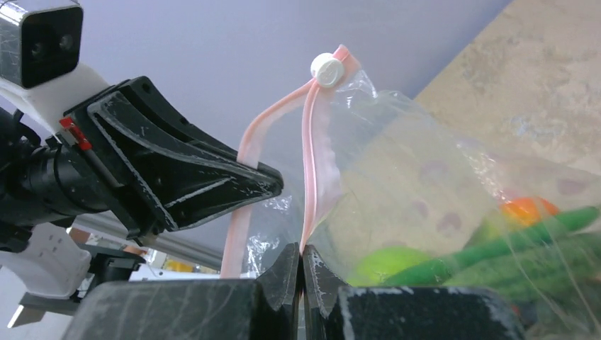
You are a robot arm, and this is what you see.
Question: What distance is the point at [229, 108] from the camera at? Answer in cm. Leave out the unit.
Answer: 59

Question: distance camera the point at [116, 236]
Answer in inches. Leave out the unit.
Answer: 27

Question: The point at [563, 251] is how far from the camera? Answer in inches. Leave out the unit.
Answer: 12

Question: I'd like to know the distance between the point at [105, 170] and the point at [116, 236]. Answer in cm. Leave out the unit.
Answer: 59

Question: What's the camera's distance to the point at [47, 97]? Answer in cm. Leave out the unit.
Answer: 17

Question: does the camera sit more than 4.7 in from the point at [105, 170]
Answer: yes

